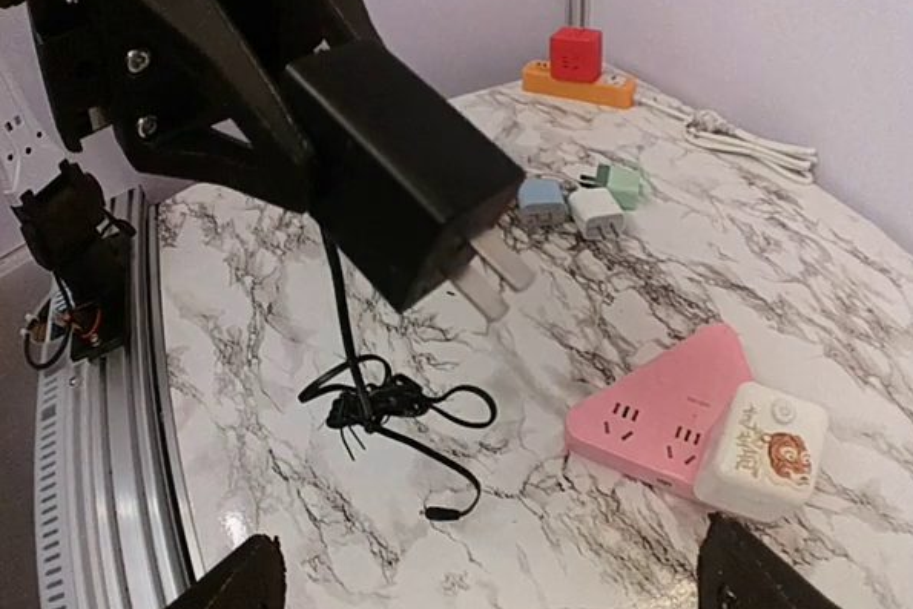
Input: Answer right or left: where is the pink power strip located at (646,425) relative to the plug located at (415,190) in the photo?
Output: Right
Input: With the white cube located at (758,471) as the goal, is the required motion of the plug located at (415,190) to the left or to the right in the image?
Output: Right
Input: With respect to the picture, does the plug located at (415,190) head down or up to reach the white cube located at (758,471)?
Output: Down
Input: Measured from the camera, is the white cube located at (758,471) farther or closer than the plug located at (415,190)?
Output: Farther
